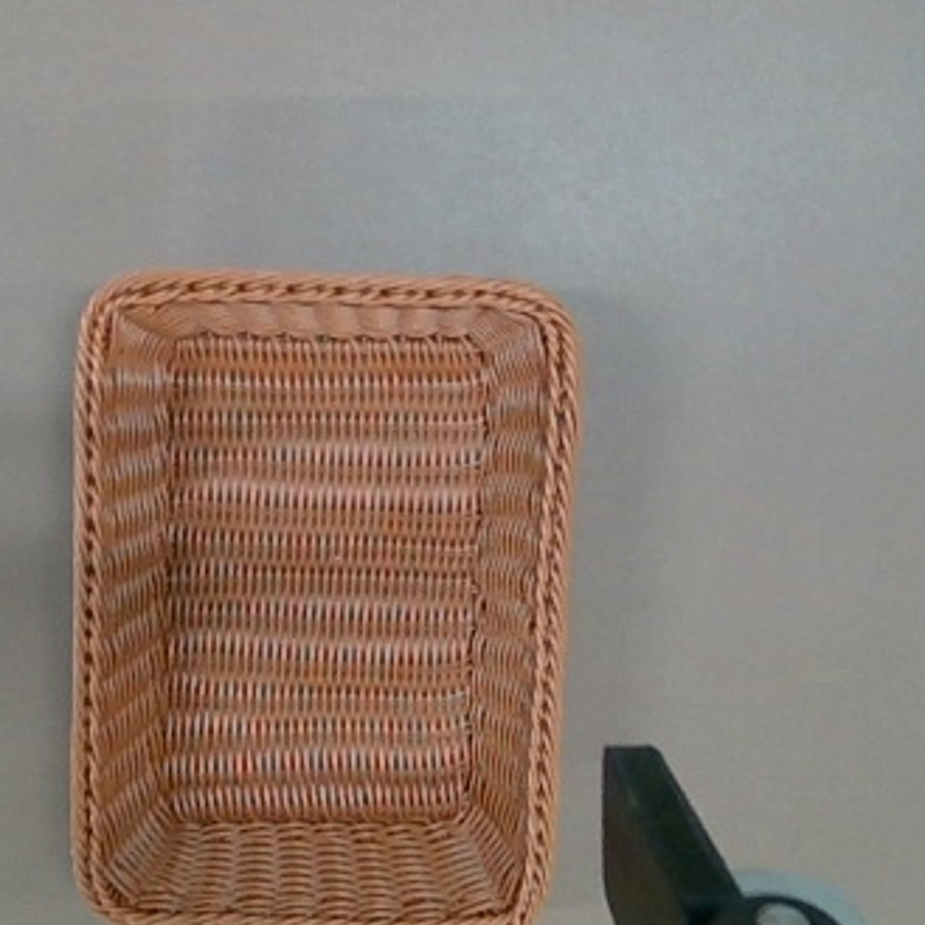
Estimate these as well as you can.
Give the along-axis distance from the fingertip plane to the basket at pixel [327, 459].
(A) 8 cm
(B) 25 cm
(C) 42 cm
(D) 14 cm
C

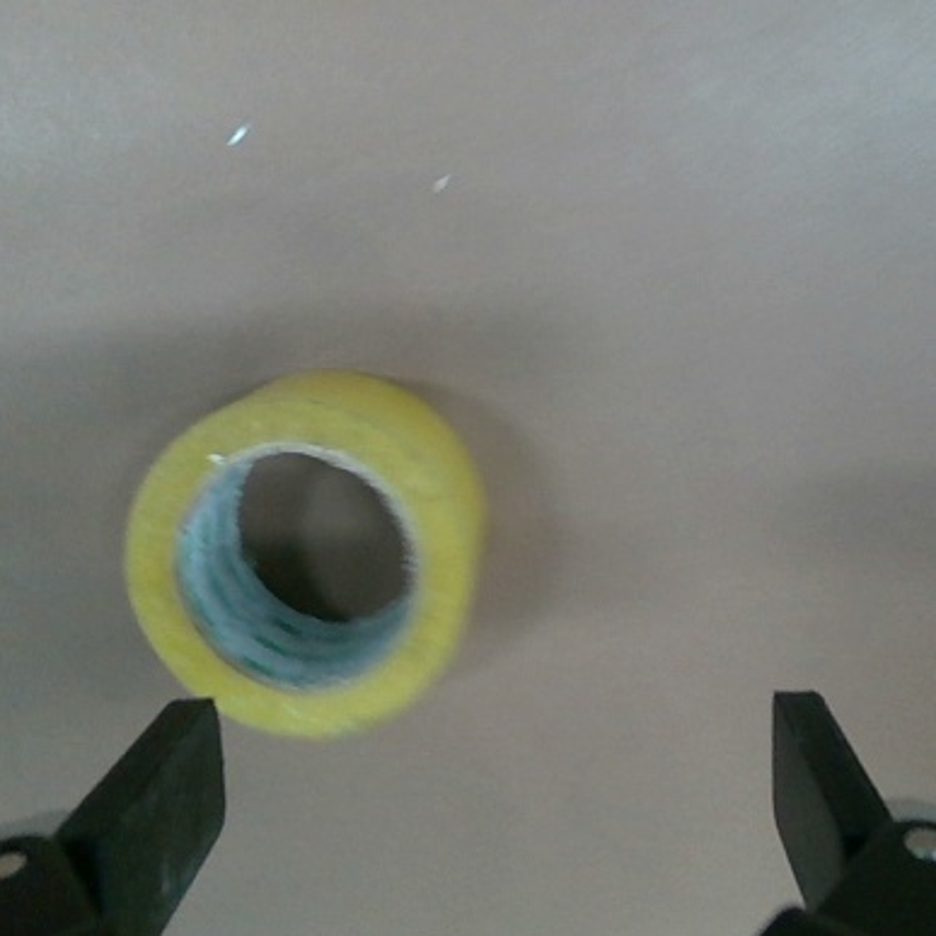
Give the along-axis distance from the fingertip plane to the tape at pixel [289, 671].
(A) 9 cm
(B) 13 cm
B

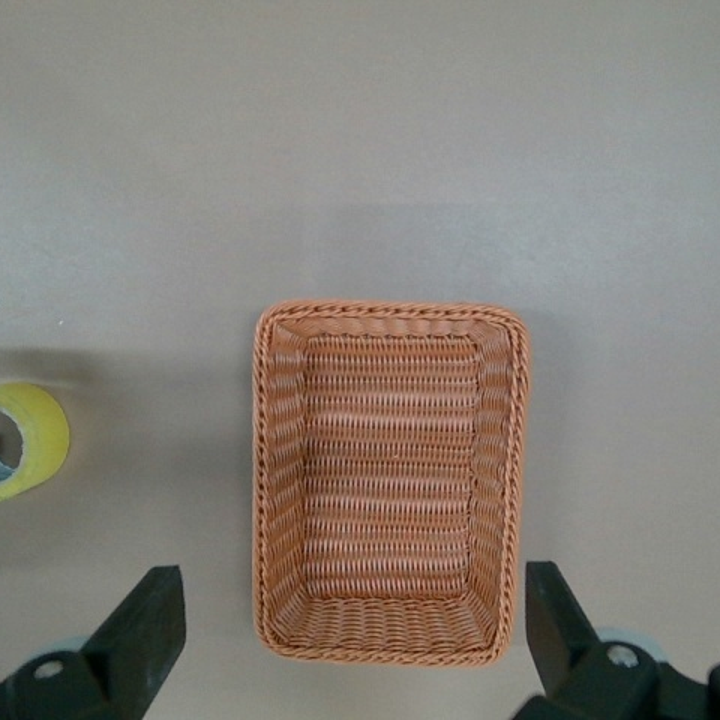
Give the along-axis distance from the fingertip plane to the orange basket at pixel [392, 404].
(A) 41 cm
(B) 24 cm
A

